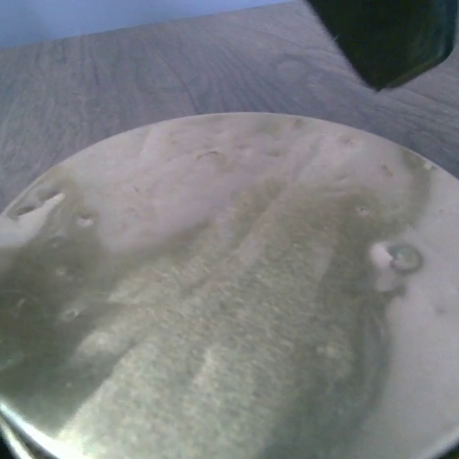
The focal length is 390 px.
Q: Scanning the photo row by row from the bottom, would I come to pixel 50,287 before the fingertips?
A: no
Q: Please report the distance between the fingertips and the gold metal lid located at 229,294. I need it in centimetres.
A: around 5.0 cm
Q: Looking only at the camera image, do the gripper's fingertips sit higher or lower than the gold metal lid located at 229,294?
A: lower
